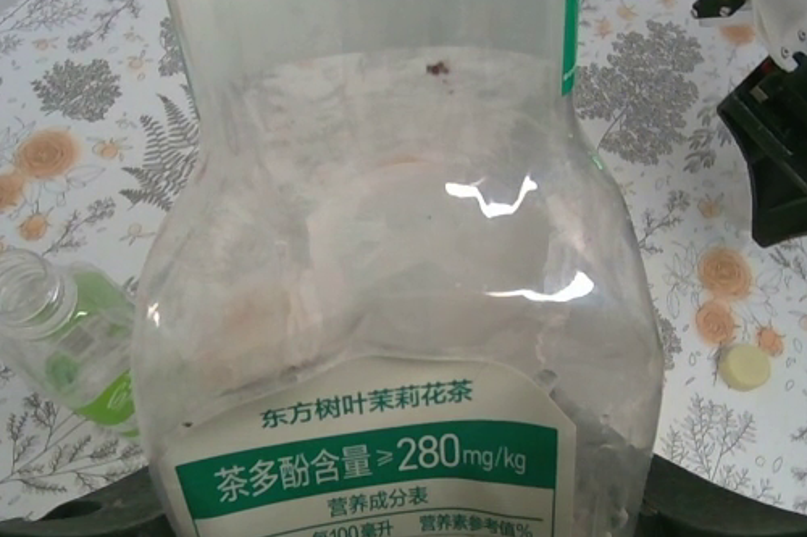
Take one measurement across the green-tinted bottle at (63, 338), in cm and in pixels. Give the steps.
Actual size ≈ 6.0 cm
Endpoints: (38, 388), (98, 269)
Size in the image = √((98 − 38)² + (388 − 269)²) = 133 px
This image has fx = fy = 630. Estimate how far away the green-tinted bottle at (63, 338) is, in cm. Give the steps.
Distance = focal length × actual size ÷ size in the image = 630 × 6.0 ÷ 133 = 28.4 cm
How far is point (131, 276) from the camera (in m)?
0.412
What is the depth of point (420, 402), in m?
0.070
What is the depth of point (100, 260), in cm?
41.4
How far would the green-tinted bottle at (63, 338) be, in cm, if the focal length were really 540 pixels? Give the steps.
Distance = focal length × actual size ÷ size in the image = 540 × 6.0 ÷ 133 = 24.4 cm
